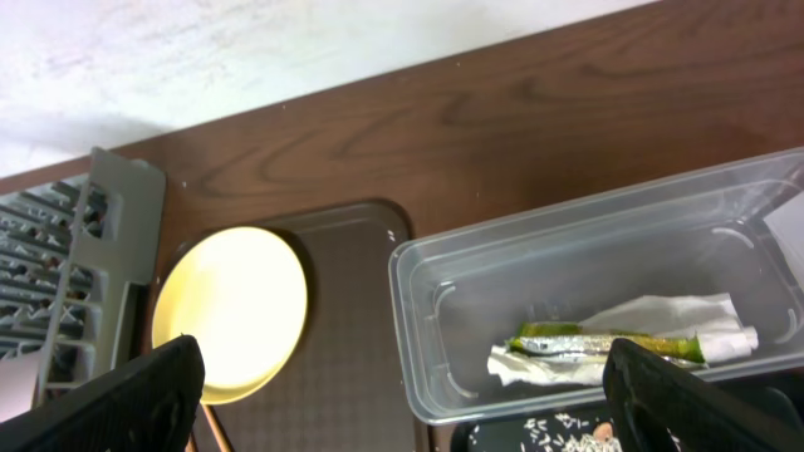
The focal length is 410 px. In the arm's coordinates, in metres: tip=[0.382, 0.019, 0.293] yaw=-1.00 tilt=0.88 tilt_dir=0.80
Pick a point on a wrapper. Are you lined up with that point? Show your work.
Wrapper: at (672, 315)
Spot straight below the gripper: (486, 398)
Gap right in the picture ≈ 0.151 m
Gap up in the picture ≈ 0.060 m
Picture right, in the arm's axes = (cos(yaw), sin(yaw)) = (cos(-1.00), sin(-1.00)) = (0.540, -0.841)
Picture up, in the arm's axes = (-sin(yaw), cos(yaw)) = (0.841, 0.540)
Move = gap right × picture right + gap up × picture up = 0.151 × (0.540, -0.841) + 0.060 × (0.841, 0.540) = (0.132, -0.095) m
Goal = tip + move = (0.382, 0.019) + (0.132, -0.095) = (0.514, -0.076) m
Length of the move = √(0.132² + (-0.095)²) = 0.163 m
Lined up (within 0.02 m)? 0.163 ≥ 0.02, so no
